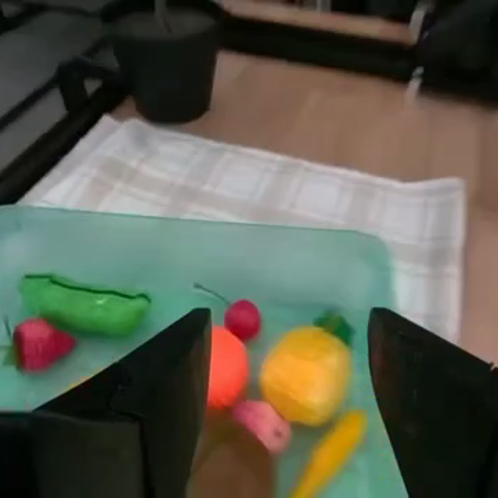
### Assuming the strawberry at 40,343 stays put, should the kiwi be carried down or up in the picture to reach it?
up

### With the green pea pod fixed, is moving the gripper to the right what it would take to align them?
No

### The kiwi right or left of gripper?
left

